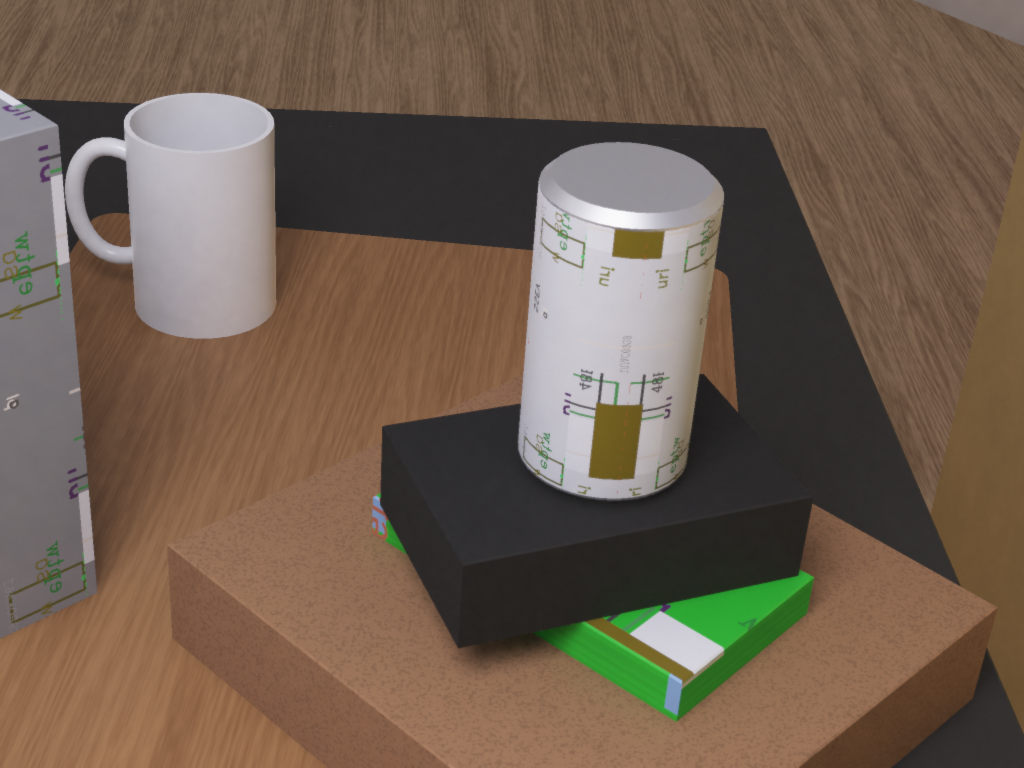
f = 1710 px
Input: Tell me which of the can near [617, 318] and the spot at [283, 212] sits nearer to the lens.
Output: the can near [617, 318]
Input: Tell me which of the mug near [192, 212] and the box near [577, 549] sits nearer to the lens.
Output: the box
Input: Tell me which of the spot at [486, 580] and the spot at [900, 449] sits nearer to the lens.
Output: the spot at [486, 580]
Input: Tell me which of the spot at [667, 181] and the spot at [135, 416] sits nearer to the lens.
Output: the spot at [667, 181]
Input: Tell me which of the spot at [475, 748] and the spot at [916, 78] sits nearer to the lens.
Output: the spot at [475, 748]
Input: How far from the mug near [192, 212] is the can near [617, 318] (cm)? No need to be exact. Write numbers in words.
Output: thirty-seven centimetres
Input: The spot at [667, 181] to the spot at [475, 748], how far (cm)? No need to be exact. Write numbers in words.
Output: twenty-one centimetres
